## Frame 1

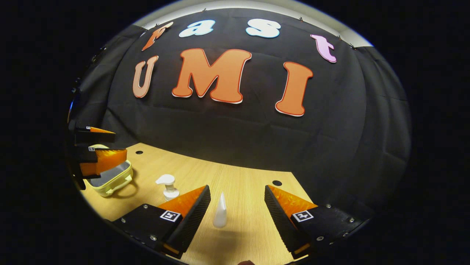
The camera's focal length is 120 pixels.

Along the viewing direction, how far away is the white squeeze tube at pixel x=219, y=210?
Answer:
209mm.
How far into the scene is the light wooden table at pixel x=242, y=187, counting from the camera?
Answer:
466mm.
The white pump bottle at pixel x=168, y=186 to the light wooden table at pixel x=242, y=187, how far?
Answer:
335mm.
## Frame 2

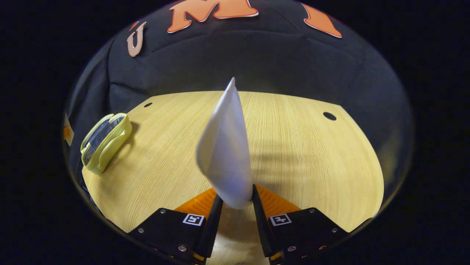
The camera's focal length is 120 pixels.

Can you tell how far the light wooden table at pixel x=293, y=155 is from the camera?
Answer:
215mm.
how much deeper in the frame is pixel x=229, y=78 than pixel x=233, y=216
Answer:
300mm.
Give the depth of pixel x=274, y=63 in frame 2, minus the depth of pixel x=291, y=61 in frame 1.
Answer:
-85mm.
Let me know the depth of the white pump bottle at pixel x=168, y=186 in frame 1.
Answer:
214mm.
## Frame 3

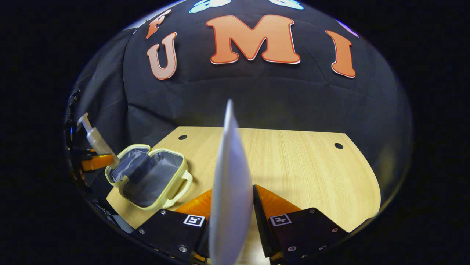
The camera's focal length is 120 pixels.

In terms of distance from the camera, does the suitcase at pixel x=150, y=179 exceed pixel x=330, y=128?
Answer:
No.
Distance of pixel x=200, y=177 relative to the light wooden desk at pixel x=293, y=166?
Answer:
340mm.
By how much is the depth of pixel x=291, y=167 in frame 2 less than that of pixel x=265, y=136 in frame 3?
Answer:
373mm.
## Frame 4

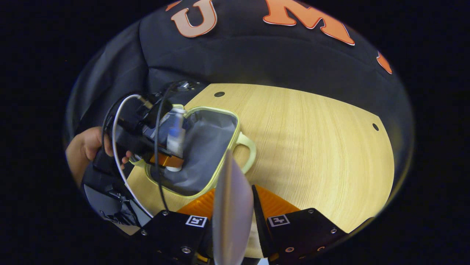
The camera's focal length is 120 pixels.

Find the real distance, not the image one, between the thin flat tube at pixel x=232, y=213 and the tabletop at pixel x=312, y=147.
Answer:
335mm.
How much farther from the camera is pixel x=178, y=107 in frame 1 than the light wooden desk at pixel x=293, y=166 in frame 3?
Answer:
149mm.
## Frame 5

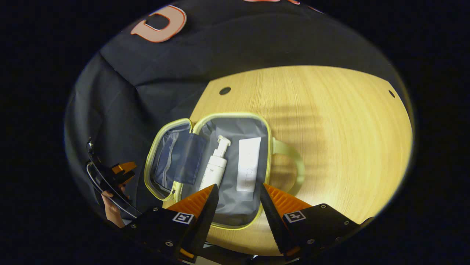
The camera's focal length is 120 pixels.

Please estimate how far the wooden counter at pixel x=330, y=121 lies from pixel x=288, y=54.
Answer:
319mm.
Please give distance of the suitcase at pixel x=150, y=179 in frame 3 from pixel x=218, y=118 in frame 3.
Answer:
482mm.
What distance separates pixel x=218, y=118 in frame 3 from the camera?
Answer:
628mm.
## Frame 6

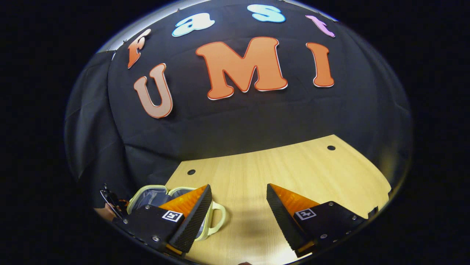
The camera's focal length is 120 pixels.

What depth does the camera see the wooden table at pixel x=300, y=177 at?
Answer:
436mm.
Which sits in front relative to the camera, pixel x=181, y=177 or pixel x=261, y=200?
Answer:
Pixel x=261, y=200.
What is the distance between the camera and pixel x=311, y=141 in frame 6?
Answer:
652mm.
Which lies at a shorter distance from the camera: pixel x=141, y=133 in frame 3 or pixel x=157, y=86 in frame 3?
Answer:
Pixel x=157, y=86 in frame 3.
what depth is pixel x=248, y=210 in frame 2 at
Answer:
135mm.
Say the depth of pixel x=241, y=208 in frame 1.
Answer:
342mm.
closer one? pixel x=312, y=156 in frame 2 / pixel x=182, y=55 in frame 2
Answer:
Pixel x=312, y=156 in frame 2.
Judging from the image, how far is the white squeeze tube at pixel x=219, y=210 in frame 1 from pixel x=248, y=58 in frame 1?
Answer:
628mm.
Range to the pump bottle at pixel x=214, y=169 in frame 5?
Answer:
259mm.
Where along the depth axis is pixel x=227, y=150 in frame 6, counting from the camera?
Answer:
689mm.
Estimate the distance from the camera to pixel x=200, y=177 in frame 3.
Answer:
381mm.
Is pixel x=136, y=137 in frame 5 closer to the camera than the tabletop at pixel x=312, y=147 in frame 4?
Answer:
No.
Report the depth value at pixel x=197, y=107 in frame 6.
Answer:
511mm.
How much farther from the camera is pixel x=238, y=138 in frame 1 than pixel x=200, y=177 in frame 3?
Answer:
200mm.
